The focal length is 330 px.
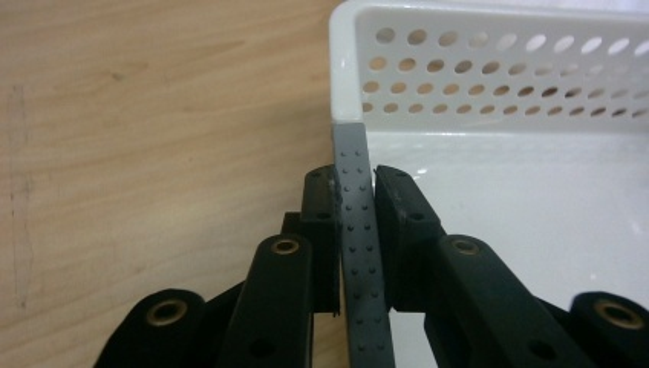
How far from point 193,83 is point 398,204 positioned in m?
0.202

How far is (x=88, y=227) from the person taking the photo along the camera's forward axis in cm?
18.4

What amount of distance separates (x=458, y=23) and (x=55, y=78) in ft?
0.856

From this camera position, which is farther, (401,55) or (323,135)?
(323,135)

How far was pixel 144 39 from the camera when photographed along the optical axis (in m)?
0.250

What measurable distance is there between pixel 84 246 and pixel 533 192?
0.257 metres

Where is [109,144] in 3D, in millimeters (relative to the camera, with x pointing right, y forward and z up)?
(-135, 208, 25)

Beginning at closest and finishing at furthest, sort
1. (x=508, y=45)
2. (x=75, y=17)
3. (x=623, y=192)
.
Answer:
(x=508, y=45) → (x=623, y=192) → (x=75, y=17)

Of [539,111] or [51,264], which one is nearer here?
[51,264]

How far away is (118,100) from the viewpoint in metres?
0.223

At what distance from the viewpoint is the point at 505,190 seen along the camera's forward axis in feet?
0.643

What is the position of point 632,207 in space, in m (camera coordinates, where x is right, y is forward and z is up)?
(0.185, 0.198, -0.014)

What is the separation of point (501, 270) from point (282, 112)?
0.185 m

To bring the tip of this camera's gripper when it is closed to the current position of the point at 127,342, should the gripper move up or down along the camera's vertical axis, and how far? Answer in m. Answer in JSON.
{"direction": "down", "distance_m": 0.017}

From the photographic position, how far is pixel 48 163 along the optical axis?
0.200m

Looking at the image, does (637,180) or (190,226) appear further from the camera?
(637,180)

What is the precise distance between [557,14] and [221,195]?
201 millimetres

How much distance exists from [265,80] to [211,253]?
0.418 ft

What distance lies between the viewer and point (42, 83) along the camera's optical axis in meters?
0.226

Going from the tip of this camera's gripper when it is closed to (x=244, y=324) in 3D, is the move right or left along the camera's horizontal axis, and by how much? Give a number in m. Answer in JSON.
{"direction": "left", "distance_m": 0.022}

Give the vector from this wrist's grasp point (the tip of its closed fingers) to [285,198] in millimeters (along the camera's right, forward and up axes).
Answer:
(-33, 83, -1)

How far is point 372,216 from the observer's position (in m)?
0.091

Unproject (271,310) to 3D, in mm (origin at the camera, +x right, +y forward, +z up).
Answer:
(-9, 56, -21)

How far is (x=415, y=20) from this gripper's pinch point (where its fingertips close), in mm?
104

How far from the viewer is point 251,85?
23.5 cm

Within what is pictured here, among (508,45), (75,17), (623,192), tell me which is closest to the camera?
(508,45)

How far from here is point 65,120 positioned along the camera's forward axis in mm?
214
